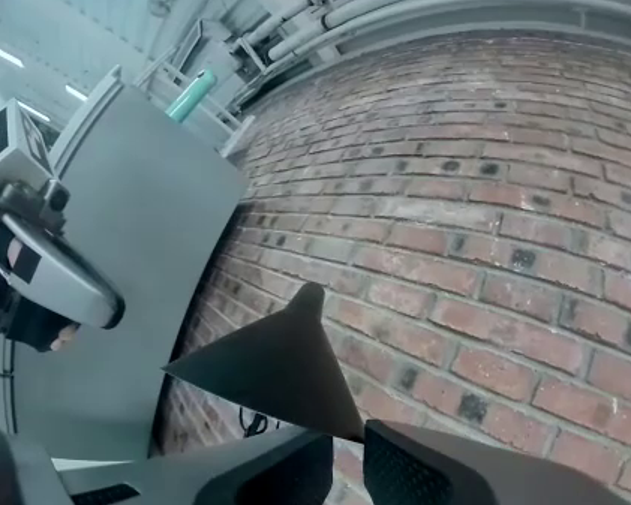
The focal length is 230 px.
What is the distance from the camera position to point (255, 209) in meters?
0.82

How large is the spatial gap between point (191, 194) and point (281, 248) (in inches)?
12.94

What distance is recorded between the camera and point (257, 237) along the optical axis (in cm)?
72.5

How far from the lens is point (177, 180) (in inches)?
24.97

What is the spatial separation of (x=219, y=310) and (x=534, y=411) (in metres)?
0.79

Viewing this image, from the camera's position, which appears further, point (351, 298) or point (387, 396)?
point (351, 298)

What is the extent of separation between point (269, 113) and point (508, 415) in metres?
1.70

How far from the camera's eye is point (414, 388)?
26.6 centimetres

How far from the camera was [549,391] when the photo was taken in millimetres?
153

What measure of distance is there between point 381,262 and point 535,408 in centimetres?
33.7

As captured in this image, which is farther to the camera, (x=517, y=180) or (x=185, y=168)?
(x=185, y=168)

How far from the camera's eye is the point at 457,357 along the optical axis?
25.1cm

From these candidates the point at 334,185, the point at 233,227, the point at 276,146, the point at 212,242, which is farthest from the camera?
the point at 276,146

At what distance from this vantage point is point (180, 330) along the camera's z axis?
33.02 inches

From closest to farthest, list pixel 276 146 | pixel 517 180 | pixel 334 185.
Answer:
pixel 517 180
pixel 334 185
pixel 276 146

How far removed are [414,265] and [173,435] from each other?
990mm

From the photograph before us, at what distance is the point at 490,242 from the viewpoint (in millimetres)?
298

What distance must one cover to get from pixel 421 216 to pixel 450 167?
0.434 ft

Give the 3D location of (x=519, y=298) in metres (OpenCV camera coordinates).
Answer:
(0.282, 0.051, 0.234)

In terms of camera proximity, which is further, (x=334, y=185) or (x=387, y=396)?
(x=334, y=185)

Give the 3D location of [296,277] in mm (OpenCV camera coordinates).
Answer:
(-46, 58, 530)

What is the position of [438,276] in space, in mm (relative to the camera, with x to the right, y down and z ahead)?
(195, 32, 327)

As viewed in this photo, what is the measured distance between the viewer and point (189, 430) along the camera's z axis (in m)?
0.56
